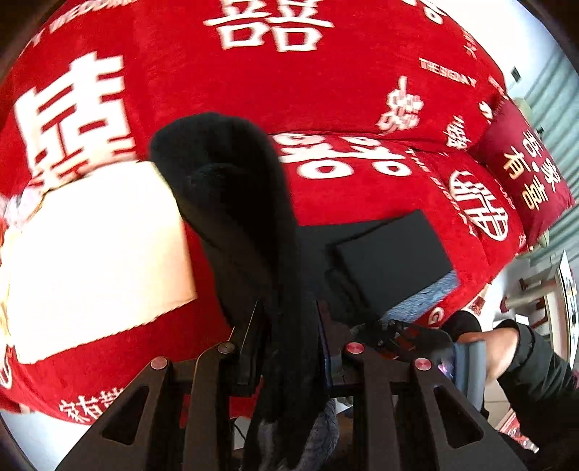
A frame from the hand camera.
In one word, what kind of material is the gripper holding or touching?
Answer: Fabric
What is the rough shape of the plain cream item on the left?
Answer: It is roughly square.
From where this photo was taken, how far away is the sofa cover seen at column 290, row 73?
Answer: It's 35.9 centimeters away.
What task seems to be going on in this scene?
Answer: Dark fabric, possibly clothing, is being picked up or handled on a red sofa.
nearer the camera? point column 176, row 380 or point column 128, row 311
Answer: Point column 176, row 380, it seems.
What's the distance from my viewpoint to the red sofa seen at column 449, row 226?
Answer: About 43.8 centimeters from the camera.
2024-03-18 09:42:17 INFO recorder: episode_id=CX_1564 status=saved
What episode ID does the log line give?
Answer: CX_1564
